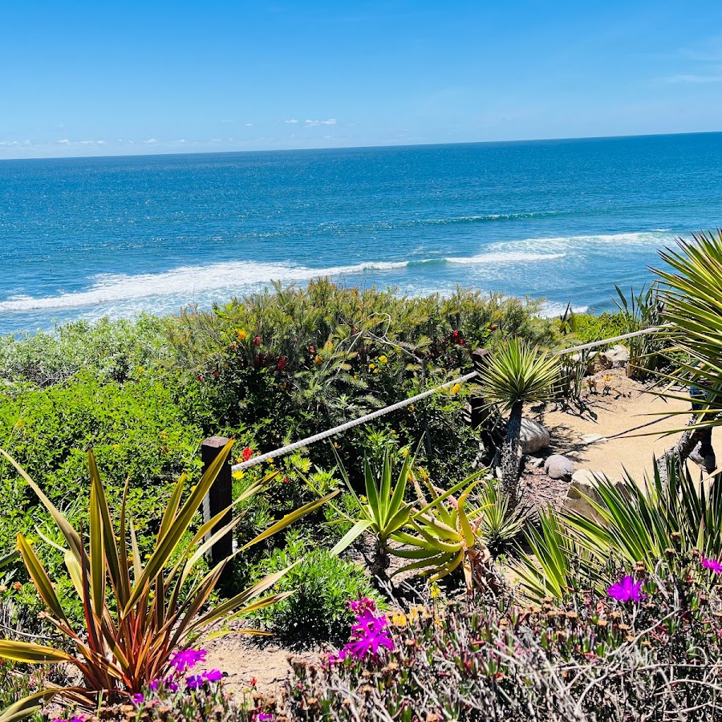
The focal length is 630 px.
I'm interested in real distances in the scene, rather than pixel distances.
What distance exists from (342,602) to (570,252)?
28.6m

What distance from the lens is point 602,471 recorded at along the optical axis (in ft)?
17.9

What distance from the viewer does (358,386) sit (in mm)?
4672

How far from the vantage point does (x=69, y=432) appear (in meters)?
3.83

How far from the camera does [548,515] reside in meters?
3.32

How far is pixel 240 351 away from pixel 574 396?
13.1ft

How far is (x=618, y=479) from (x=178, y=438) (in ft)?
11.4

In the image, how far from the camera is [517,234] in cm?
3566

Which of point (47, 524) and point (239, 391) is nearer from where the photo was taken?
point (47, 524)

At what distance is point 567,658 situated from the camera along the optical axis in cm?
187

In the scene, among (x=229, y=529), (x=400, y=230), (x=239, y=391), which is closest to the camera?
(x=229, y=529)

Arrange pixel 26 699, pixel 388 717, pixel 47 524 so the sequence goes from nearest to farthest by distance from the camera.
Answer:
1. pixel 388 717
2. pixel 26 699
3. pixel 47 524

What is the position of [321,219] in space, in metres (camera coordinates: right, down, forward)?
(-2.94, -10.47, 46.75)

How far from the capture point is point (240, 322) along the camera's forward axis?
15.1 ft

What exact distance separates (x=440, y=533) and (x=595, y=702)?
1.55 meters

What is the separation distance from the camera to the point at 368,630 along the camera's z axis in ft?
6.68

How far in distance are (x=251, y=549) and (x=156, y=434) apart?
3.06 ft

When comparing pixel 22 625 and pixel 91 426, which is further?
pixel 91 426

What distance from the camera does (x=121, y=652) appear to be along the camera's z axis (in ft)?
6.86

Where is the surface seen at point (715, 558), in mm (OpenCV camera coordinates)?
(1389, 776, 2480)

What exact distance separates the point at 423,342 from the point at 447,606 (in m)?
3.14

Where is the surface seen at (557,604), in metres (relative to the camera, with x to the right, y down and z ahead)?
(0.80, 0.98, 2.56)
